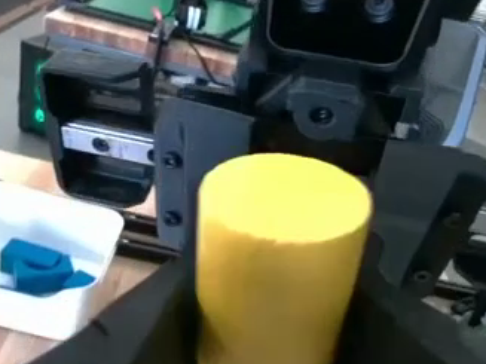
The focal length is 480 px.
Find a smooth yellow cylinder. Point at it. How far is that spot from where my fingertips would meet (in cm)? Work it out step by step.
Where the fingertips would meet: at (266, 287), depth ≈ 11.0 cm
Smooth yellow cylinder: at (283, 205), depth ≈ 8.0 cm
Ahead = object depth - fingertip depth = 8.0 - 11.0 = -3.0 cm
Right of the fingertips ≈ 0.0 cm
Down from the fingertips ≈ -1.9 cm
Total distance = √(ahead² + right² + down²) = √((-3.0)² + 0.0² + (-1.9)²) = 3.6 cm
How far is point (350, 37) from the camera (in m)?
0.15
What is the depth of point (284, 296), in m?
0.08
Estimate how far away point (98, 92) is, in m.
0.17
